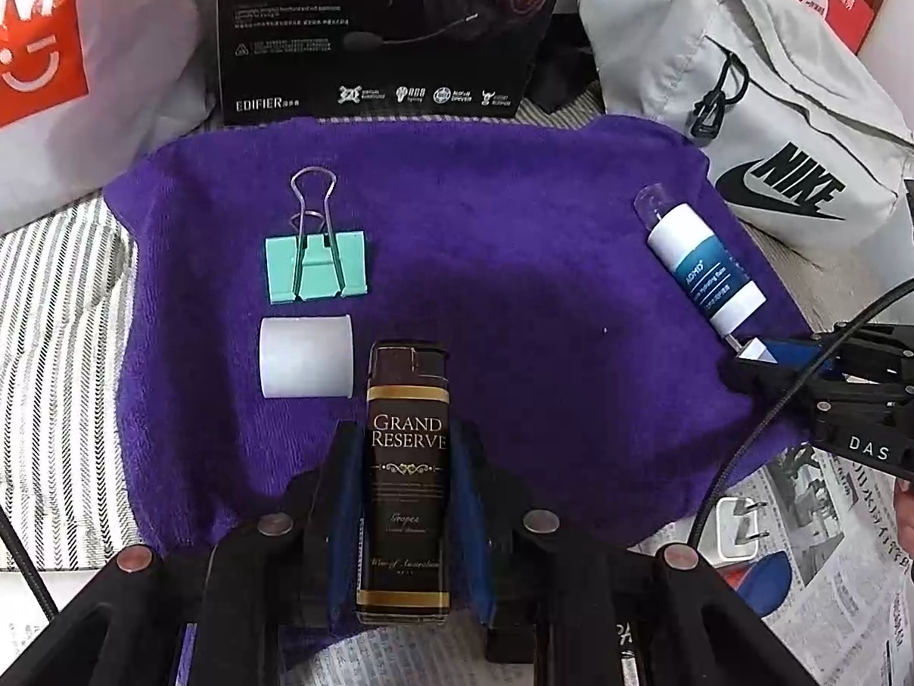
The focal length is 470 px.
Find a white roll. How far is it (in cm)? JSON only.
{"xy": [305, 356], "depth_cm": 14.8}
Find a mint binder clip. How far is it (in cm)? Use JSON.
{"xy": [321, 263], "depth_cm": 18.8}
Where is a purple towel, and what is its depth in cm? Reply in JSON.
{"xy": [507, 250], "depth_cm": 22.9}
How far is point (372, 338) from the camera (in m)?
0.187
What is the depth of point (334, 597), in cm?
6.6
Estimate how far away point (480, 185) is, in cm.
24.7
